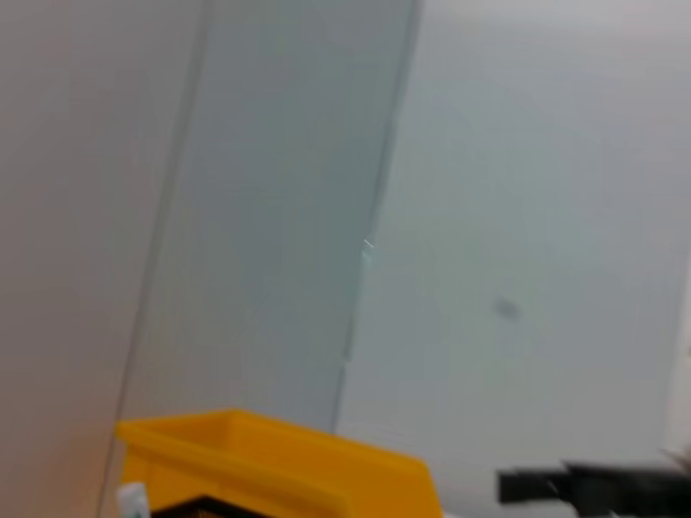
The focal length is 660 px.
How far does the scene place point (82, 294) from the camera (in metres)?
0.479

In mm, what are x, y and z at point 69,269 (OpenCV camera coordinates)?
(-189, 5, 466)

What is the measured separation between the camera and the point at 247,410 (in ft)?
2.261

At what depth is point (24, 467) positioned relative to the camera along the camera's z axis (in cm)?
45.8

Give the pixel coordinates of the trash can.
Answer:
(282, 465)

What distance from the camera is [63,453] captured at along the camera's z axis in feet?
1.595

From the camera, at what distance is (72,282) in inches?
18.54

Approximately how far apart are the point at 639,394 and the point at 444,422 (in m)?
0.235

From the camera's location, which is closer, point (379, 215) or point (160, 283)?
point (160, 283)

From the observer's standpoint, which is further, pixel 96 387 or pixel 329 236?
pixel 329 236

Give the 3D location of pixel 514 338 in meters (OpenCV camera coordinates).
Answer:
(0.222, 0.097, 0.835)

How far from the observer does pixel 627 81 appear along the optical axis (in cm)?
82.0

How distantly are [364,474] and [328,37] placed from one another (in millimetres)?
460

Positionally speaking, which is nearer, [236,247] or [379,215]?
[236,247]

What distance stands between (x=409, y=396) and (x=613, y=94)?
46.2 centimetres

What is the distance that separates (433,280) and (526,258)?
122 millimetres

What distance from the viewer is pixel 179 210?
554 millimetres

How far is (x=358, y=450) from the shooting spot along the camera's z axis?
522mm
